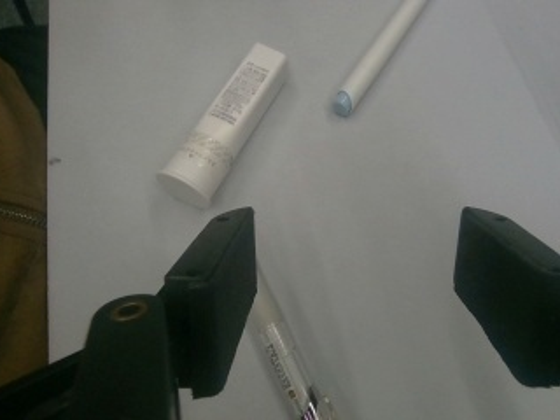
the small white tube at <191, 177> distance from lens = 6.5 inches
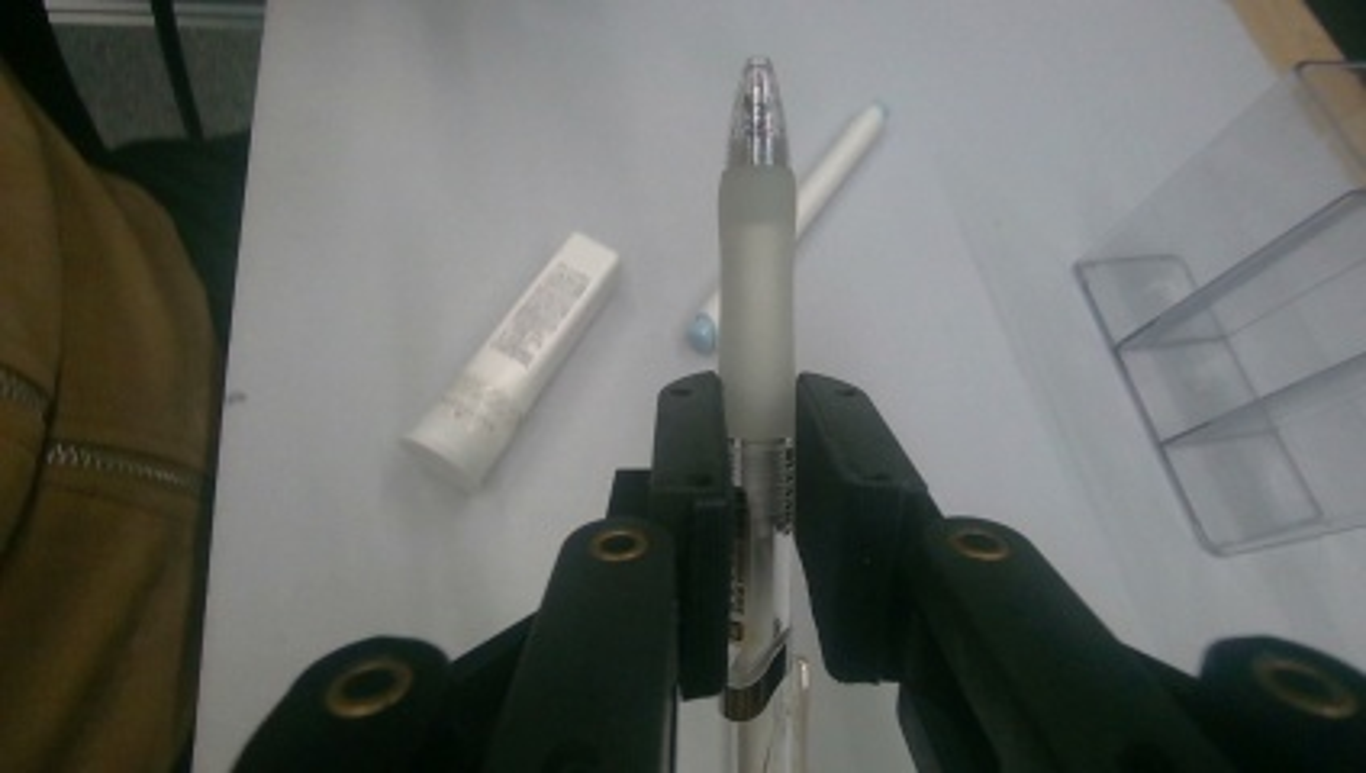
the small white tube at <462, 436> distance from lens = 7.7 inches
